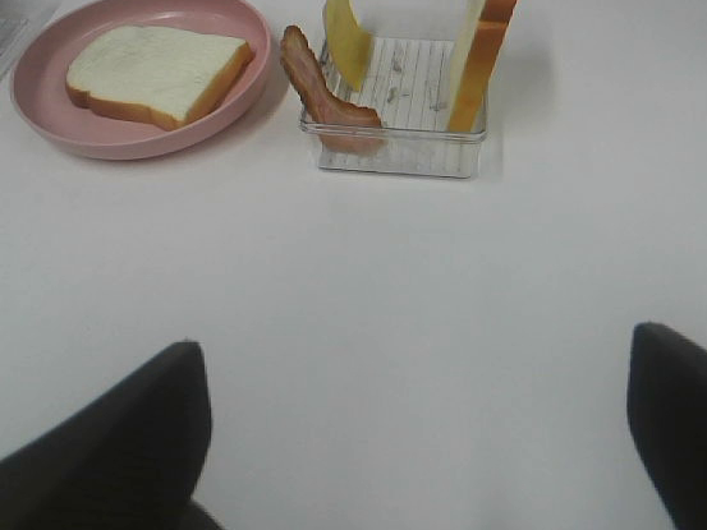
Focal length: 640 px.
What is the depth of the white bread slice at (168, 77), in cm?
53.5
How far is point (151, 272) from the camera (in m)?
0.43
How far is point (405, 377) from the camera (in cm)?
37.8
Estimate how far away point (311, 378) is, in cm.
37.8
